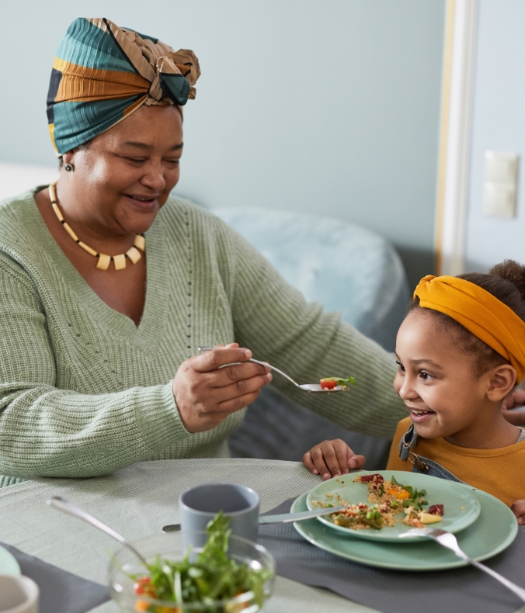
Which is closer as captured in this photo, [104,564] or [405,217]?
[104,564]

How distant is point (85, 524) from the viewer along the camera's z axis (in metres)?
0.93

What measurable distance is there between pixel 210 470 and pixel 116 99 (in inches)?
27.2

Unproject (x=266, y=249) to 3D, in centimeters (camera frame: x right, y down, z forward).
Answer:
(1, -17, 223)

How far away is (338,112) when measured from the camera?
2193mm

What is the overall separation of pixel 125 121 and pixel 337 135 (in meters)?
1.00

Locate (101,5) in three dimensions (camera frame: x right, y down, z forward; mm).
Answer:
(-601, -1122, 2725)

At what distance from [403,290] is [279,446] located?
0.55 metres

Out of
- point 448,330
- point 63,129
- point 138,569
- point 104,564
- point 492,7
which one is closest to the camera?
point 138,569

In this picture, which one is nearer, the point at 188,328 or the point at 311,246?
the point at 188,328

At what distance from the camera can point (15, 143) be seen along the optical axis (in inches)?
126

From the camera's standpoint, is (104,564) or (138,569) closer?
(138,569)

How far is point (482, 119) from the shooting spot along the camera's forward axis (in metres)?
1.87

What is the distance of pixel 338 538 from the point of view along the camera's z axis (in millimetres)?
852

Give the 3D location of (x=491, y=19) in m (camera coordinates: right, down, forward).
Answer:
(0.56, -0.70, 1.79)

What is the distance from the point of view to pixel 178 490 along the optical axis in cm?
104

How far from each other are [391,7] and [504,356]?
4.15ft

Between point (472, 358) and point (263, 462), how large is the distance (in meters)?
0.36

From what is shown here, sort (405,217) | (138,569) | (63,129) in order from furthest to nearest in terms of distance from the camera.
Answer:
(405,217) → (63,129) → (138,569)

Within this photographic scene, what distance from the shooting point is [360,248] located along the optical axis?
208cm

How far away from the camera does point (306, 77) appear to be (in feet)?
7.36

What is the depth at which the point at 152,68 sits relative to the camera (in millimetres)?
1345

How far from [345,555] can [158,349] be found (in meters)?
0.71
